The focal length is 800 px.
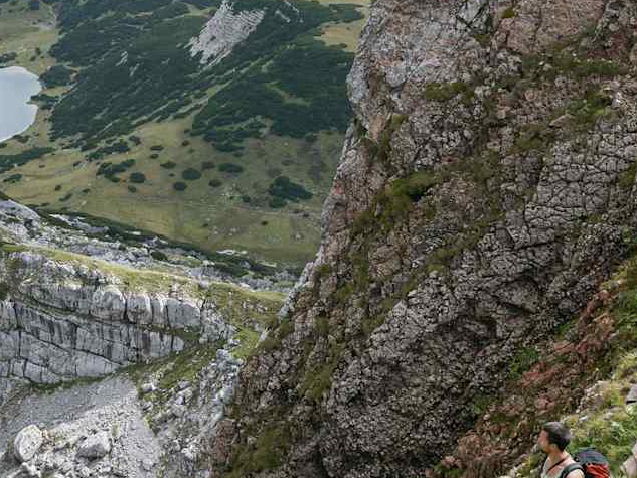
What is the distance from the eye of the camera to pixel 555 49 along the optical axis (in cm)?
2631

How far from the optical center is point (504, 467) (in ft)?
57.6

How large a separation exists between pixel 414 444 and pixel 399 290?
4.63 metres

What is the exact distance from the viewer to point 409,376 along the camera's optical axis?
2267cm

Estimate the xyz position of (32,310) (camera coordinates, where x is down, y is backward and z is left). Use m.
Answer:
(5.78, -64.67, 23.28)

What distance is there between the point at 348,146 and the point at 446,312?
36.0ft

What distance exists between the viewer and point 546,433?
1036cm

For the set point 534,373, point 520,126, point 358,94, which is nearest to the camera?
point 534,373

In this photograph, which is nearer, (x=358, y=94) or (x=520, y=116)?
(x=520, y=116)

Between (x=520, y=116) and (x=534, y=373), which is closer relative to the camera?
(x=534, y=373)

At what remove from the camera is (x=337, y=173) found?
2990cm

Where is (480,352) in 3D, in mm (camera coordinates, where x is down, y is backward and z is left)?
(3064, -22255, -4371)

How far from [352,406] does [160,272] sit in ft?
163

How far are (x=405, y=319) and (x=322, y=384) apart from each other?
3621mm

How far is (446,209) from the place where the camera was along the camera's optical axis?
24.9 meters

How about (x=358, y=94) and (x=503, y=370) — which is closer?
(x=503, y=370)

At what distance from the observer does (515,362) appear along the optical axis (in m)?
21.2

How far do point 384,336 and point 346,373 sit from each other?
1.58 meters

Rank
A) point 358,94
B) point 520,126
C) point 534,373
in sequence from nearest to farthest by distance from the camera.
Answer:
point 534,373 → point 520,126 → point 358,94

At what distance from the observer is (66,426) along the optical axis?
57.7m

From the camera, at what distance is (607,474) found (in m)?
10.0

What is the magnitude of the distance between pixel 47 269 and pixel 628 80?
53.6 m

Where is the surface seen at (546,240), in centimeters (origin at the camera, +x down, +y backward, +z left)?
(0, -2235, -623)
